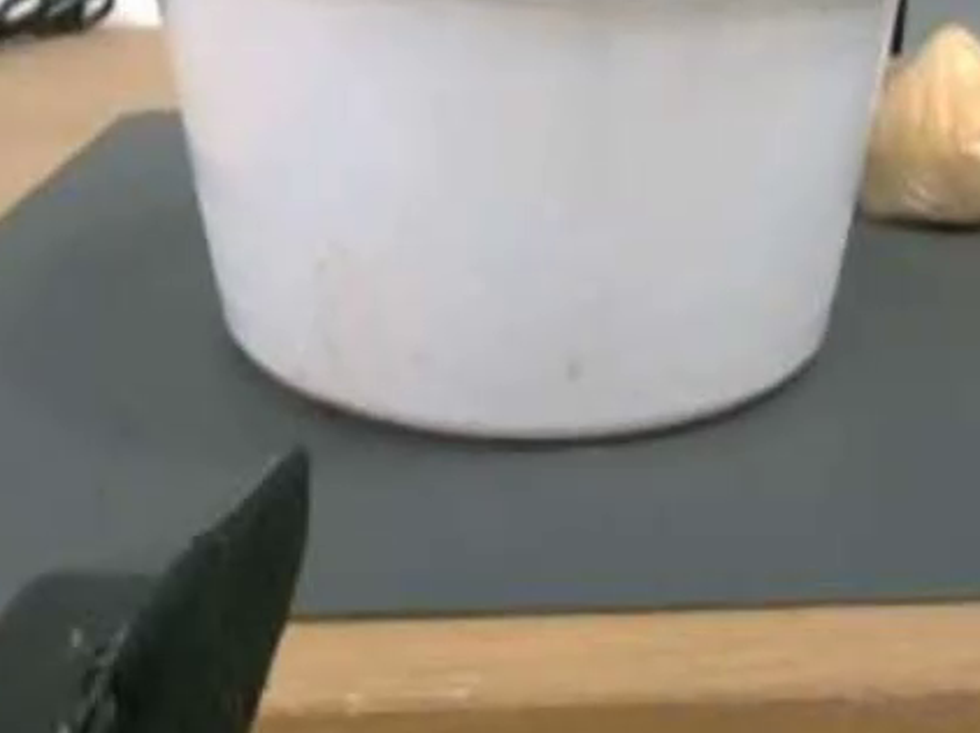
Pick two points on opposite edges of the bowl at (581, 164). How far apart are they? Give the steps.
Physical span ≈ 18.3 cm
Edge pixels: (183, 116), (856, 198)
Span in the image = √((856 − 183)² + (198 − 116)²) = 678 px
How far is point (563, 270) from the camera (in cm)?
27.4
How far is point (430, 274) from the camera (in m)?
0.27
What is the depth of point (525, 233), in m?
0.27
